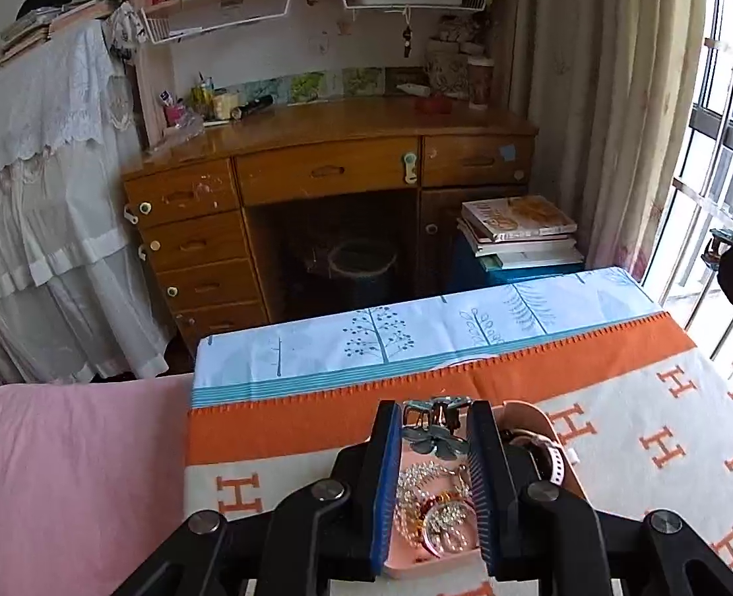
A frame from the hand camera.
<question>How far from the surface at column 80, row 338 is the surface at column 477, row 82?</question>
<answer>It comes to 153.7 centimeters.</answer>
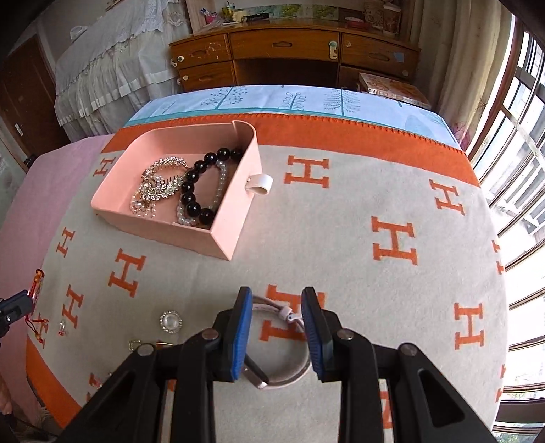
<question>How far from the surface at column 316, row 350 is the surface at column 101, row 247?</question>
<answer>It comes to 26.5 centimeters.</answer>
